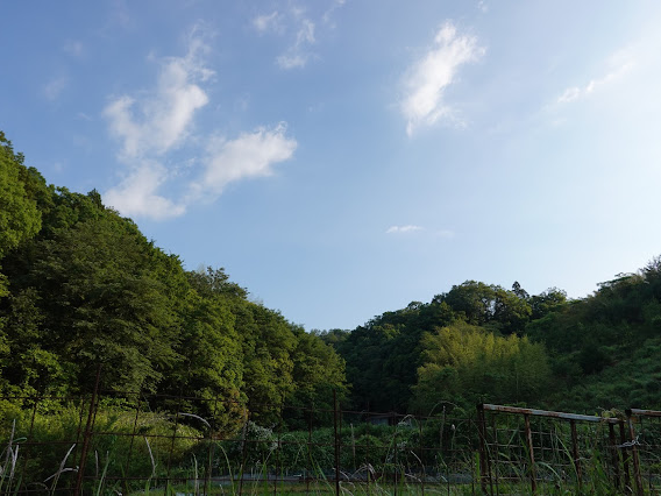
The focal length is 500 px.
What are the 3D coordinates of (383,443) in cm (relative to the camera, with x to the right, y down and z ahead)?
(143, 527, 1346)

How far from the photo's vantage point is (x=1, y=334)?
15.4 metres

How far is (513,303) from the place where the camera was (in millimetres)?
39059

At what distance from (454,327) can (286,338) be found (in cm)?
1092

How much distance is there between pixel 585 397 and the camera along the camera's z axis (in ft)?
69.0

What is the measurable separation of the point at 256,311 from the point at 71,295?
53.6 ft

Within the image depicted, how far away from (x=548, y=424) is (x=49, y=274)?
1734 centimetres

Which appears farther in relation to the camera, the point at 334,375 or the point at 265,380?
the point at 334,375

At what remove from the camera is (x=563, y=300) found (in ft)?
135

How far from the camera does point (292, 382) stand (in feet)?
104

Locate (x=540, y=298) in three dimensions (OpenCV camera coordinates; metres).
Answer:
(17.92, 4.32, 42.16)

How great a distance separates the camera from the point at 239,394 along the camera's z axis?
77.2 feet

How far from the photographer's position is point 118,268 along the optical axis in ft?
62.9

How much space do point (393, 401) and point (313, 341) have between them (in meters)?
6.90

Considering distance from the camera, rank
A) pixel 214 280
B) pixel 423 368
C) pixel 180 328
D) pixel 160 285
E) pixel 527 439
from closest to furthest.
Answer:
pixel 527 439 → pixel 160 285 → pixel 180 328 → pixel 423 368 → pixel 214 280

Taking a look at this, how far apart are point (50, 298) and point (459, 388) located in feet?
57.7

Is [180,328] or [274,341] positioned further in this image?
[274,341]

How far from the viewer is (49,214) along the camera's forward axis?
19445mm

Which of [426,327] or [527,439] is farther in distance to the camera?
[426,327]

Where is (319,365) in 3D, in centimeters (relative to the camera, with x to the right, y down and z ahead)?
(-74, 793, 3387)

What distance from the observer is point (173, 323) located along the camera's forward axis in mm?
21453

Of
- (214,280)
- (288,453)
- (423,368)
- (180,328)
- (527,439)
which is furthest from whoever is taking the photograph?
(214,280)

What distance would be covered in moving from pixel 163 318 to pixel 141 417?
42.5ft
